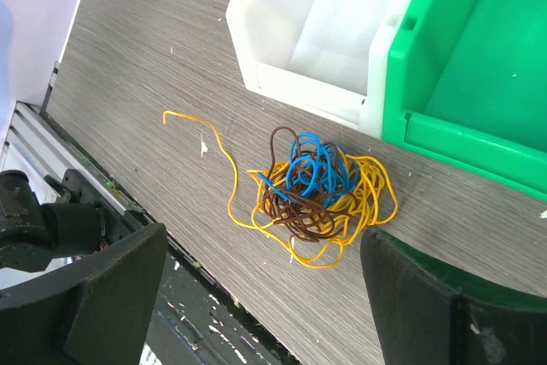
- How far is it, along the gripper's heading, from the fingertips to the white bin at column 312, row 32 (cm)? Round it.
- That'd be 21 cm.
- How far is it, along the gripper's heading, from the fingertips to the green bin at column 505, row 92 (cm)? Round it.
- That'd be 10 cm.
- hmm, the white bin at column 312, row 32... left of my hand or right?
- Confirmed: right.
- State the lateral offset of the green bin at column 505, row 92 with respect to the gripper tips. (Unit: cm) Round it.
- Maybe 15 cm right.
